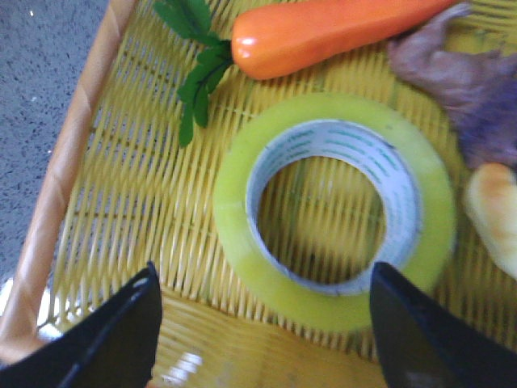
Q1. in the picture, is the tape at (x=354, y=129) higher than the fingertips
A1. Yes.

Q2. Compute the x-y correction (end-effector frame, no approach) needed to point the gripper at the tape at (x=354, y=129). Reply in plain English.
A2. 4.6 cm right and 2.9 cm up to line up with the tape.

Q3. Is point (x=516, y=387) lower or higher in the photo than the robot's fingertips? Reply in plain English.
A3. Point (x=516, y=387) is lower in the photo.

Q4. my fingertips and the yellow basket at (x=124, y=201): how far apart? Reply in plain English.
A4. I'd put it at 13.0 cm.

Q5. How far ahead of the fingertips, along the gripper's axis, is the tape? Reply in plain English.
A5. 9.0 cm from the fingertips.

